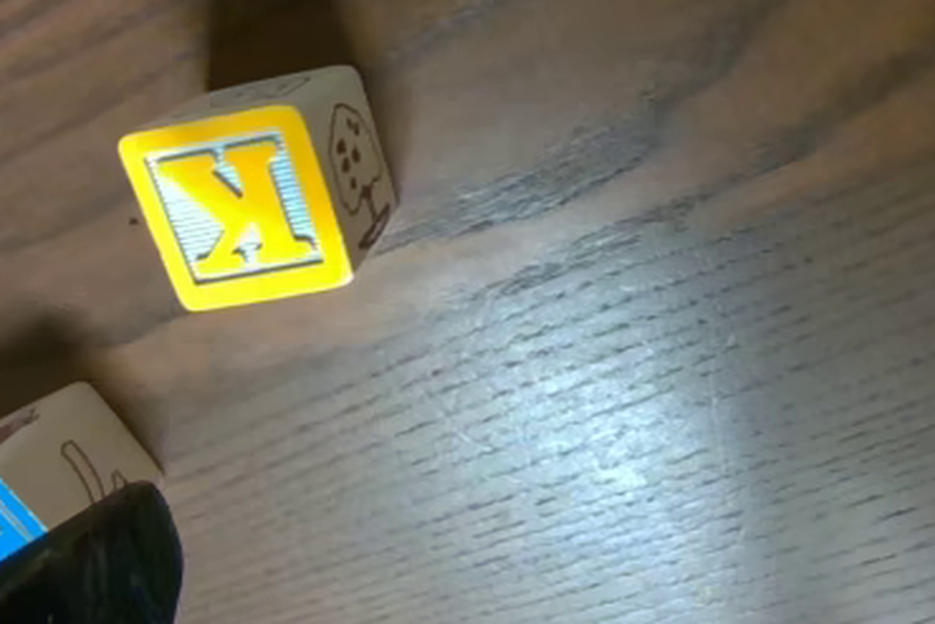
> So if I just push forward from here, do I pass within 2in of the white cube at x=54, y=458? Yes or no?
no
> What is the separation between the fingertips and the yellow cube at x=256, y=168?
70mm
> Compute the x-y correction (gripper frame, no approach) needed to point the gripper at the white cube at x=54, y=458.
left: 101mm, down: 37mm
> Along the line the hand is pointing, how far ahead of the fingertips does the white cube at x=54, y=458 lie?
55mm
